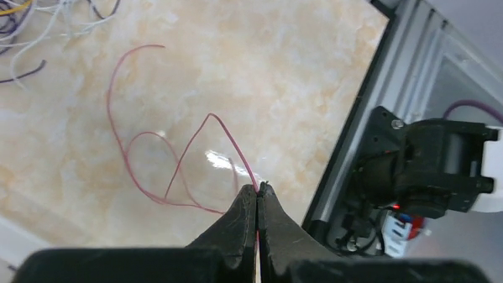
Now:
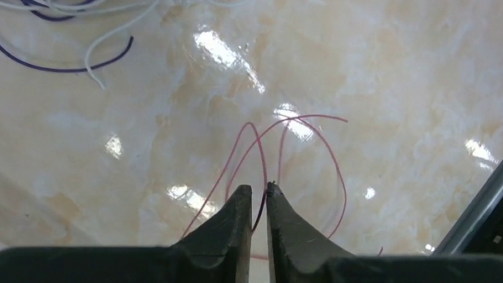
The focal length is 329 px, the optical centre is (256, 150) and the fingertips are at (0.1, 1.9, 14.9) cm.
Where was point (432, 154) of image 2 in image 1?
[286, 114]
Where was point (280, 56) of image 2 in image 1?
[149, 62]
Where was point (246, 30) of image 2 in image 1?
[122, 49]
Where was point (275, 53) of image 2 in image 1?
[145, 60]
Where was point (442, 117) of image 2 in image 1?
[285, 89]
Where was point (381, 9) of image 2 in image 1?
[215, 27]
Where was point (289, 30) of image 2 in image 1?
[152, 46]
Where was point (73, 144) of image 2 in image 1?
[8, 130]
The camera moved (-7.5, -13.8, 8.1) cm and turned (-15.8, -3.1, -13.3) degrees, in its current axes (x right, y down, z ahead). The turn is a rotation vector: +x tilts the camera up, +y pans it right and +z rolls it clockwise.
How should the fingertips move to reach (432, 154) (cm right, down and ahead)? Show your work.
In image 1: (286, 114)
Lens distortion: small
Without the rotation = (286, 114) rotated by (15.8, 3.1, 13.3) degrees = (326, 28)
Disparity in y = 28 - 154 = -126 px
Pixels from centre = 28 - 150 = -122 px
Depth = (focal length * move down - pixels from centre * move ahead) / disparity = (329 * (-13.8) - (-122) * 8.1) / (-126) = (-4540.2 - (-988.2)) / (-126) = -3552 / (-126) = 28.2 cm
Right of the camera = (x - centre x) * depth / focal length = (432 - 256) * 28.2 / 329 = 15.1 cm
Down from the camera = (y - centre y) * depth / focal length = (154 - 150) * 28.2 / 329 = 0.3 cm
Offset = (right, down, depth) - fingertips = (15.1, 0.3, 28.2) - (0.1, 1.9, 14.9) = (15.0, -1.6, 13.3) cm
Between the fingers? no
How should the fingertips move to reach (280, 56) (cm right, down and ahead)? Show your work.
In image 1: (149, 62)
Lens distortion: small
Without the rotation = (149, 62) rotated by (15.8, 3.1, 13.3) degrees = (192, -67)
Disparity in y = -67 - 56 = -123 px
Pixels from centre = -67 - 150 = -217 px
Depth = (focal length * move down - pixels from centre * move ahead) / disparity = (329 * (-13.8) - (-217) * 8.1) / (-123) = (-4540.2 - (-1757.7)) / (-123) = -2782.5 / (-123) = 22.6 cm
Right of the camera = (x - centre x) * depth / focal length = (280 - 256) * 22.6 / 329 = 1.6 cm
Down from the camera = (y - centre y) * depth / focal length = (56 - 150) * 22.6 / 329 = -6.5 cm
Offset = (right, down, depth) - fingertips = (1.6, -6.5, 22.6) - (0.1, 1.9, 14.9) = (1.5, -8.4, 7.7) cm
Between the fingers? no
